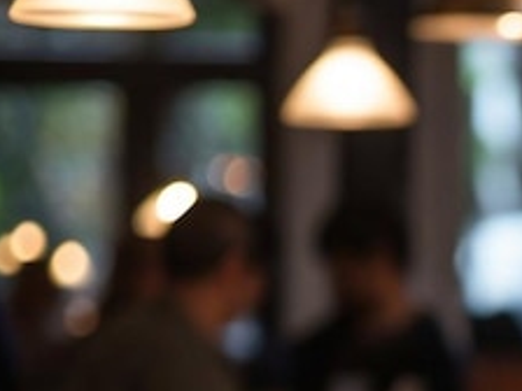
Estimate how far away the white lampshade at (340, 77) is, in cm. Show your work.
Edge pixels: (281, 109), (416, 108)
Real span ≈ 34.2 cm
Apparent span = sqrt((416 - 281)^2 + (109 - 108)^2) = 135 px
Focal length ≈ 3610 px
Distance from the camera = focal length * real span / apparent span = 3610 * 34.2 / 135 = 914.5 cm
